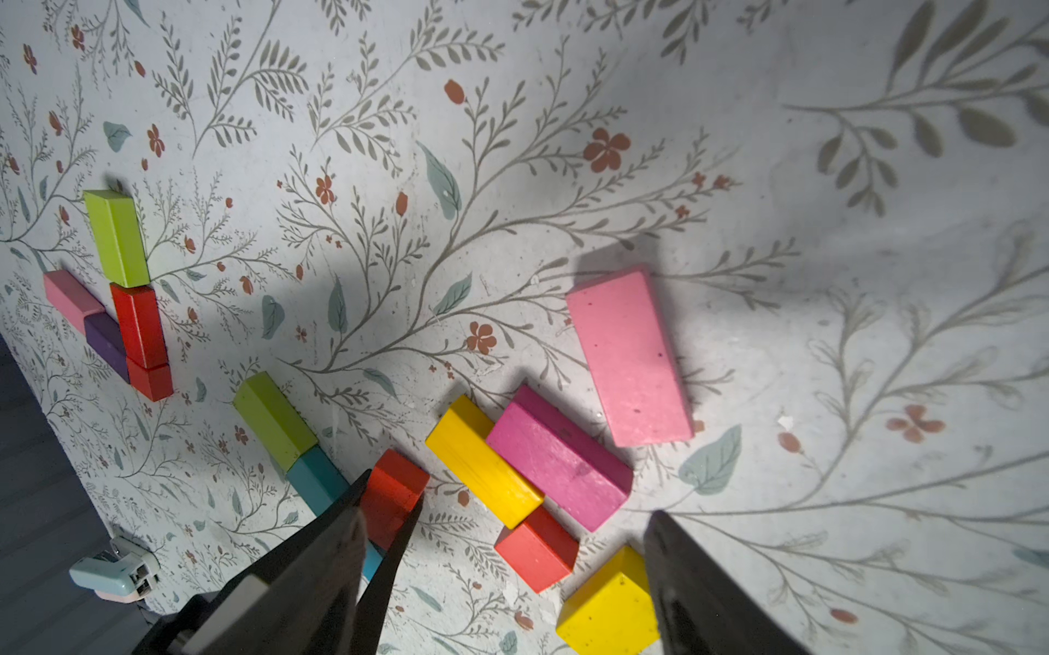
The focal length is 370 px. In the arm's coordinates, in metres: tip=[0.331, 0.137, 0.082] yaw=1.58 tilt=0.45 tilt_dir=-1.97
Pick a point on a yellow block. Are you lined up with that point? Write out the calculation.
Yellow block: pixel (457, 444)
Going straight down, the gripper lands at: (580, 397)
Offset right in the image ≈ -0.056 m
Offset up in the image ≈ -0.029 m
Image right, in the arm's axes = (cos(yaw), sin(yaw)) = (cos(1.58), sin(1.58)) = (-0.009, 1.000)
Image up, in the arm's axes = (-sin(yaw), cos(yaw)) = (-1.000, -0.009)
Move = offset right * image right + offset up * image up = -0.056 * (-0.009, 1.000) + (-0.029) * (-1.000, -0.009) = (0.030, -0.056) m
Target = tip + move = (0.331, 0.137) + (0.030, -0.056) = (0.361, 0.081) m
Distance to move = sqrt(0.030^2 + (-0.056)^2) = 0.064 m
Lined up (within 0.02 m)? 0.064 >= 0.02, so no
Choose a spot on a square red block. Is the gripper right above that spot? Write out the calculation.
Square red block: pixel (537, 549)
Going straight down, the gripper lands at: (580, 397)
Offset right in the image ≈ -0.014 m
Offset up in the image ≈ -0.074 m
Image right, in the arm's axes = (cos(yaw), sin(yaw)) = (cos(1.58), sin(1.58)) = (-0.009, 1.000)
Image up, in the arm's axes = (-sin(yaw), cos(yaw)) = (-1.000, -0.009)
Move = offset right * image right + offset up * image up = -0.014 * (-0.009, 1.000) + (-0.074) * (-1.000, -0.009) = (0.074, -0.013) m
Target = tip + move = (0.331, 0.137) + (0.074, -0.013) = (0.405, 0.124) m
Distance to move = sqrt(0.074^2 + (-0.013)^2) = 0.075 m
Lined up (within 0.02 m)? 0.075 >= 0.02, so no
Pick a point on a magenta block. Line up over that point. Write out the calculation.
Magenta block: pixel (537, 440)
Going straight down, the gripper lands at: (580, 397)
Offset right in the image ≈ -0.015 m
Offset up in the image ≈ -0.016 m
Image right, in the arm's axes = (cos(yaw), sin(yaw)) = (cos(1.58), sin(1.58)) = (-0.009, 1.000)
Image up, in the arm's axes = (-sin(yaw), cos(yaw)) = (-1.000, -0.009)
Move = offset right * image right + offset up * image up = -0.015 * (-0.009, 1.000) + (-0.016) * (-1.000, -0.009) = (0.016, -0.015) m
Target = tip + move = (0.331, 0.137) + (0.016, -0.015) = (0.347, 0.122) m
Distance to move = sqrt(0.016^2 + (-0.015)^2) = 0.022 m
Already lined up (within 0.02 m)? 0.022 >= 0.02, so no
